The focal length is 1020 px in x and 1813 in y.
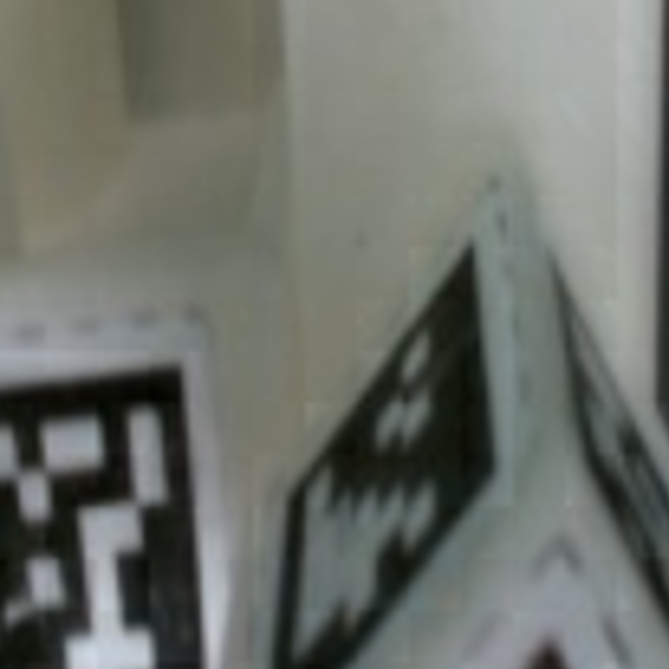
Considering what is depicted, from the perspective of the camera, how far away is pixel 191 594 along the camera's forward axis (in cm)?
9.9

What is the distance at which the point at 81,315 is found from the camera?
0.094 metres

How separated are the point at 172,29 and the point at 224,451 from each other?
0.305 feet

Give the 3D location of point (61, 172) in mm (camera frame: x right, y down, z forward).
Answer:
(-42, -14, 162)

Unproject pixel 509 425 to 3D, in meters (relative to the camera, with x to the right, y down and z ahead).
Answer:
(0.011, 0.003, 0.066)

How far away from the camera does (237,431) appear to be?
0.095 meters

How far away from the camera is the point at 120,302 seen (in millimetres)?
93

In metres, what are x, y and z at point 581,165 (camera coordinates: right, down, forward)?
(0.021, -0.008, 0.085)

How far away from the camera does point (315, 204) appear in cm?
8.9

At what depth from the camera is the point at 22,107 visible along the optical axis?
15.5 centimetres

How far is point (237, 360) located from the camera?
0.093m

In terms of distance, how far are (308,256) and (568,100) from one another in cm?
2.4

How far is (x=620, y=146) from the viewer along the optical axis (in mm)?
85

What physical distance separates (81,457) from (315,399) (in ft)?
0.071

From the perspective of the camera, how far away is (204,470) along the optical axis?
0.315 ft
